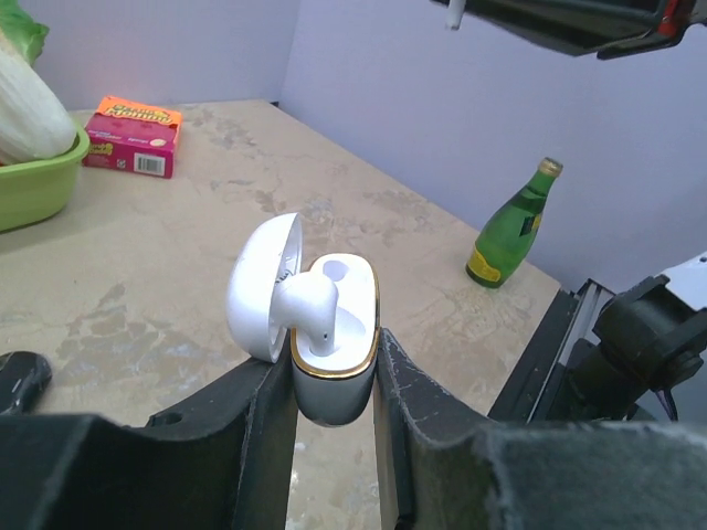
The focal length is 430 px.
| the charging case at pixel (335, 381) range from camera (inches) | 4.0 |
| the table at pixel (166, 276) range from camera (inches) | 17.0 |
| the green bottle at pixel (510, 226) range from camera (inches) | 22.0 |
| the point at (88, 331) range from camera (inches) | 14.0 |
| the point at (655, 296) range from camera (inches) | 15.6 |
